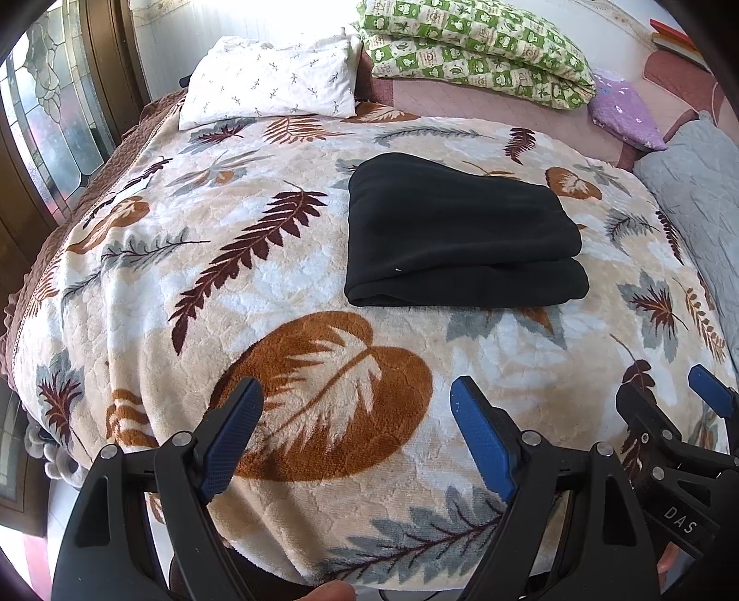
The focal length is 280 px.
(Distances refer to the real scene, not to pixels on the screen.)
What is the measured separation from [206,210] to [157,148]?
39.4 cm

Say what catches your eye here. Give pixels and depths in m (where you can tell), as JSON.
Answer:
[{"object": "white pillow", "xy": [273, 83], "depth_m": 0.413}, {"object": "stained-glass window", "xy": [51, 107]}, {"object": "leaf-patterned blanket", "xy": [277, 287], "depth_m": 0.219}]

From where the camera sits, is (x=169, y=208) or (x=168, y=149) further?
(x=168, y=149)

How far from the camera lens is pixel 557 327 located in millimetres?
196

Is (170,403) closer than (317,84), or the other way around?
(170,403)

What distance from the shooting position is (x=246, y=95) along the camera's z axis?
0.42m

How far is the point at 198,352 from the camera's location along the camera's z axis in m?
0.18

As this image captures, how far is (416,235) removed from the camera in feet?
0.66

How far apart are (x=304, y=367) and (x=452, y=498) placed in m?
0.12

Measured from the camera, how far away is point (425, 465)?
142 mm

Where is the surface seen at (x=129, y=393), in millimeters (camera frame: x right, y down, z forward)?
(-165, 65, 151)

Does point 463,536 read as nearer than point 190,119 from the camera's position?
Yes

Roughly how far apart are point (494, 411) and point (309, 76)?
59.0cm

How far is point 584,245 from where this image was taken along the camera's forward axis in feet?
0.85

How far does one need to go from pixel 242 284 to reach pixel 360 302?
0.325 ft

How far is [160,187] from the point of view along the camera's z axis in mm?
353

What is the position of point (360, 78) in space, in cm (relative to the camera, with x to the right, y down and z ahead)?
(0.9, -49.7, 48.7)

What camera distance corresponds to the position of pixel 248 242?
25.0 centimetres
